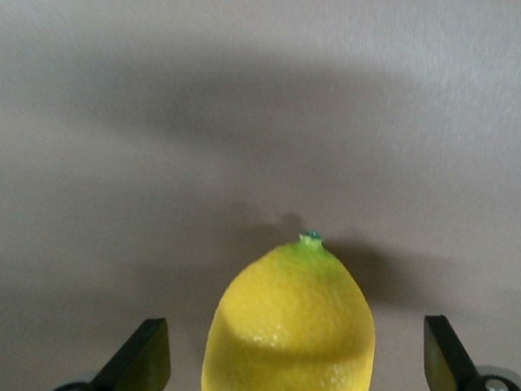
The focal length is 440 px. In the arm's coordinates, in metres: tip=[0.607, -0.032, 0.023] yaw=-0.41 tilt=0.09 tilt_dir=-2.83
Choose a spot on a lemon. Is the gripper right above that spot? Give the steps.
Lemon: pixel (290, 343)
Where the gripper would land: (297, 322)
Error right in the image ≈ 0.001 m
Error up in the image ≈ 0.008 m (measured parallel to the ground, though from here the point appears below the landing spot)
Image right, in the arm's axes = (cos(yaw), sin(yaw)) = (cos(-0.41), sin(-0.41)) = (0.917, -0.399)
Image up, in the arm's axes = (-sin(yaw), cos(yaw)) = (0.399, 0.917)
Move = error right × image right + error up × image up = 0.001 × (0.917, -0.399) + 0.008 × (0.399, 0.917) = (0.004, 0.007) m
New position = tip + move = (0.607, -0.032) + (0.004, 0.007) = (0.611, -0.025) m
Distance to move = √(0.004² + 0.007²) = 0.008 m
Lined up (within 0.02 m)? 0.008 < 0.02, so yes
